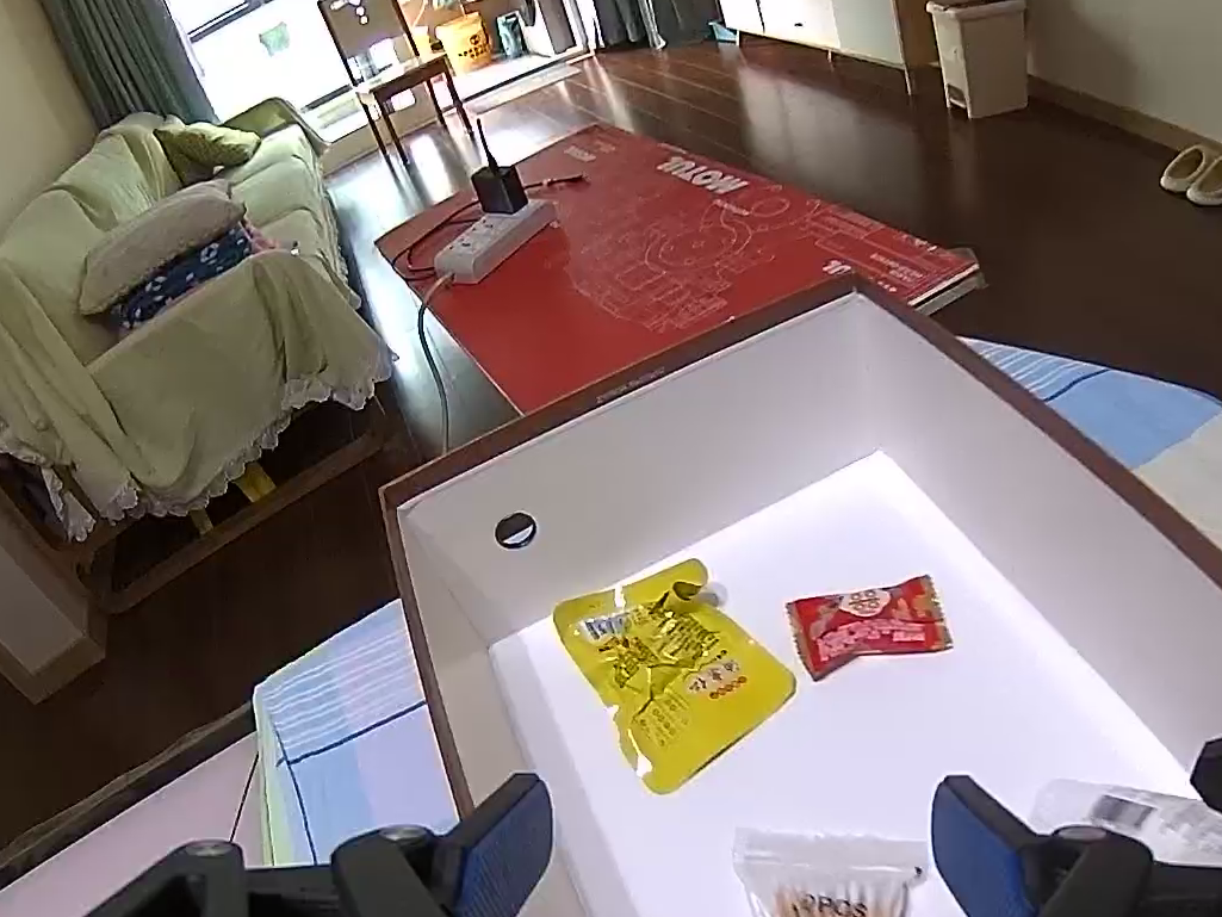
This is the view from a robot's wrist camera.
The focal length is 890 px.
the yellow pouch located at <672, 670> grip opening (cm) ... 7.1
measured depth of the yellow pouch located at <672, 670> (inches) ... 15.8
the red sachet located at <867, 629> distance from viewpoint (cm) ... 39.4
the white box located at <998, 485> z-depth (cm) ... 36.9
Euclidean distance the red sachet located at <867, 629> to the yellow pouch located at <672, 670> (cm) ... 8.9
